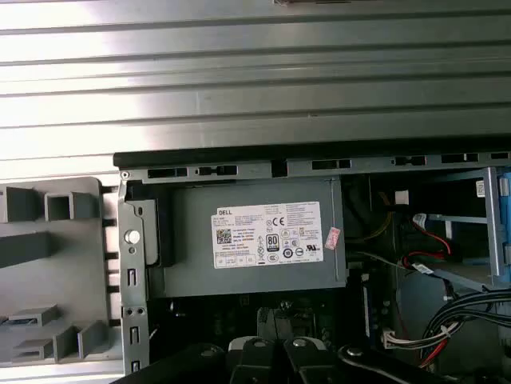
(1) How broad is the labelled power supply (centimetres)? Answer in JSON.
Solution: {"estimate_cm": 7.8}
(2) how long the labelled power supply is (centimetres)? Answer in JSON.
Solution: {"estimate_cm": 11.7}
(3) please estimate depth for the labelled power supply
Answer in centimetres. Answer in JSON.
Solution: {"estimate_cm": 22.5}
